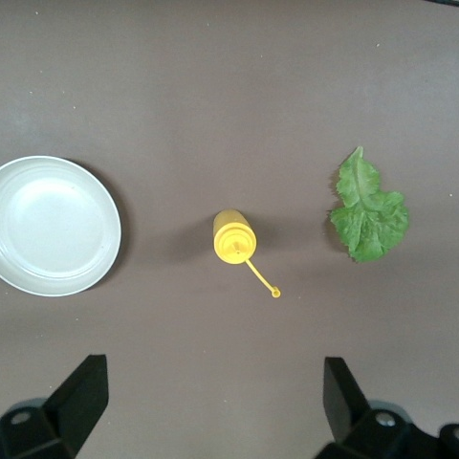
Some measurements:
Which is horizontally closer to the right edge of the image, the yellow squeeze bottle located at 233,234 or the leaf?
the leaf
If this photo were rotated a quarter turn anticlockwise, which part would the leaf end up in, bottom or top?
top
